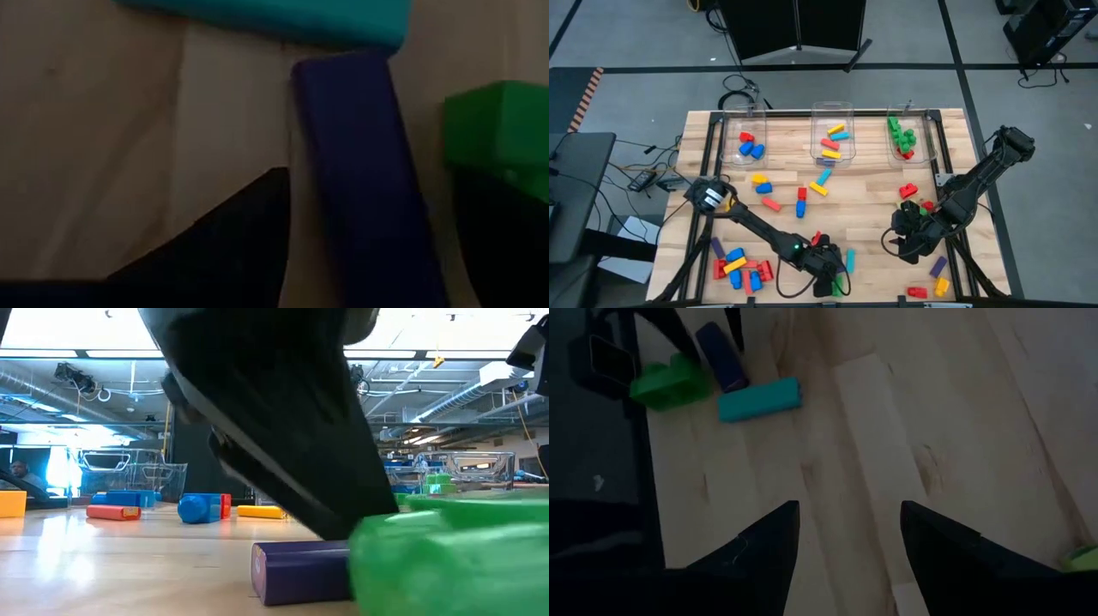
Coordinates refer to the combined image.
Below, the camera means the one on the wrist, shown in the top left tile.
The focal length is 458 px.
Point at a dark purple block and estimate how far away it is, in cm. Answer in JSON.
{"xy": [366, 213], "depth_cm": 10.8}
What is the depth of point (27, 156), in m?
0.109
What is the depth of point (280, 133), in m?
0.121
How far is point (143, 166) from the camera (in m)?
0.113
